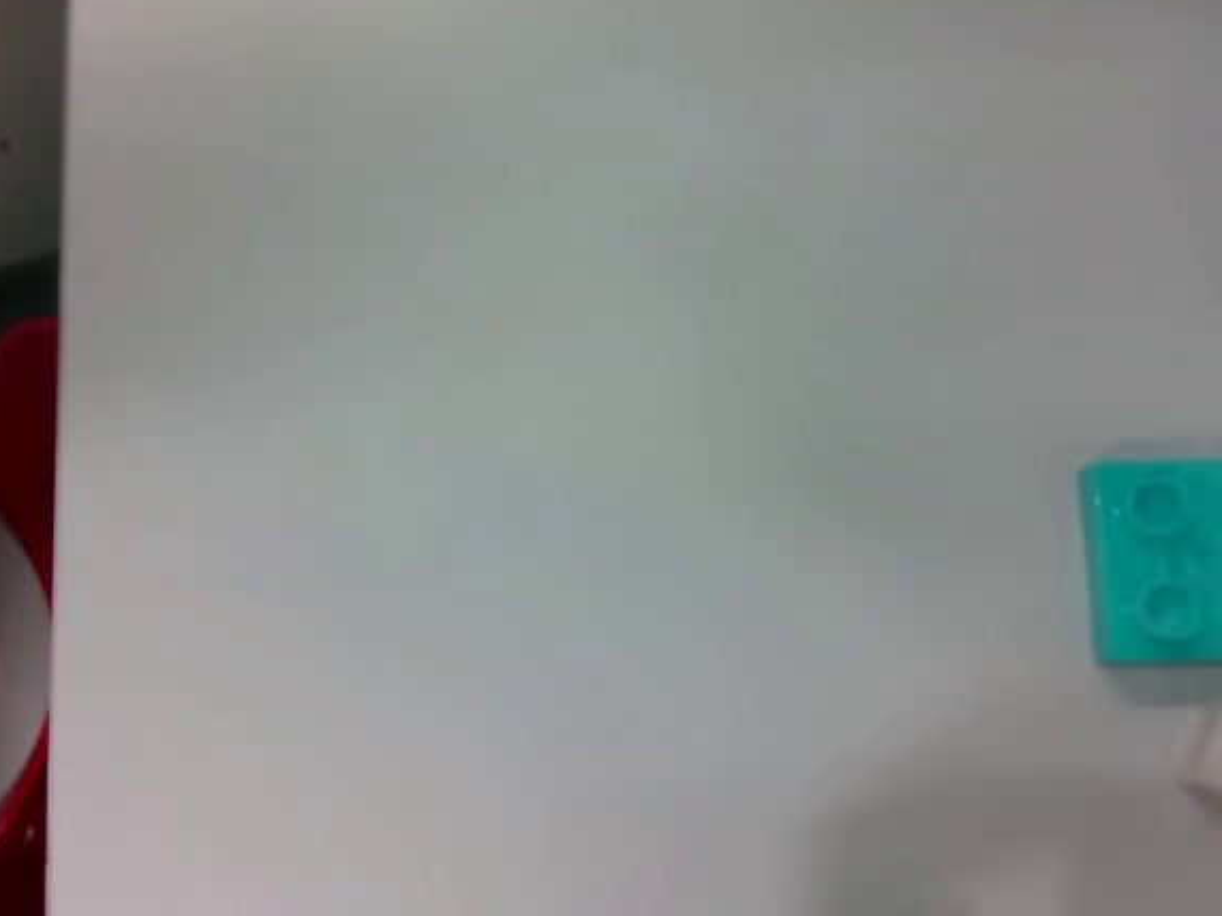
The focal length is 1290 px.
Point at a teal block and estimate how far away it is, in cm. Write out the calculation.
Location: (1152, 559)
Opposite edges: (1150, 459), (1150, 668)
Span in the image = 668 − 459 = 209 px
True span ≈ 3.2 cm
Distance = focal length × true span / span in the image = 1290 × 3.2 / 209 = 19.8 cm
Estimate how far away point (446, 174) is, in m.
0.241
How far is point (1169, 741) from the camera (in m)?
0.204
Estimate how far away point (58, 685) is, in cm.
22.8
